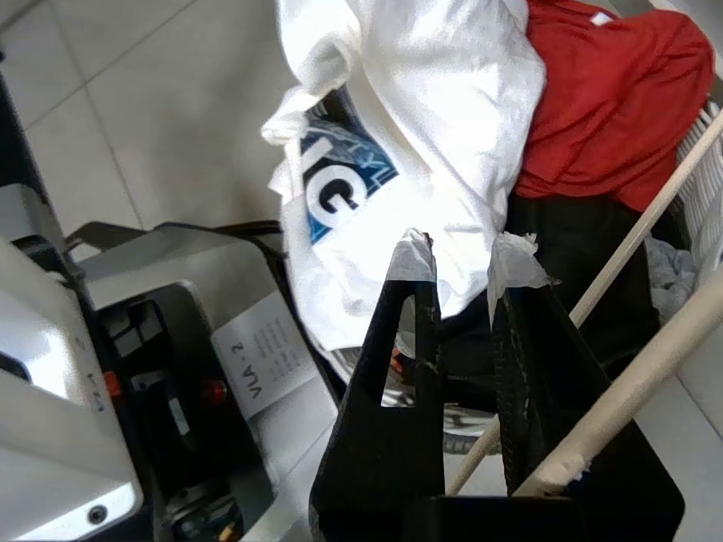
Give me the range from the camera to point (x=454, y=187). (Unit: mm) 361
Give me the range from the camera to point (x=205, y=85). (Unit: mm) 982
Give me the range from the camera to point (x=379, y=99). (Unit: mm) 358
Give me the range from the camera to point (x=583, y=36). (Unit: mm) 361
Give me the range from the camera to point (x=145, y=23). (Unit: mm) 1064
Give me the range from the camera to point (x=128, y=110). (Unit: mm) 1038
